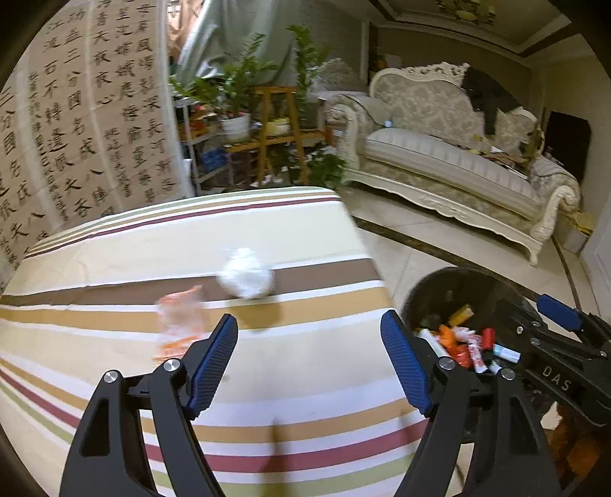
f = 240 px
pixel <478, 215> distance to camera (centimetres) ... 120.2
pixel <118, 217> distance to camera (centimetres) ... 31.1
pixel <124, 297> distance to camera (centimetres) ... 18.9
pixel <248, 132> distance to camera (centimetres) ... 104.1
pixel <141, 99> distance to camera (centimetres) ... 58.5
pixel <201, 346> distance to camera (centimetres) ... 8.3
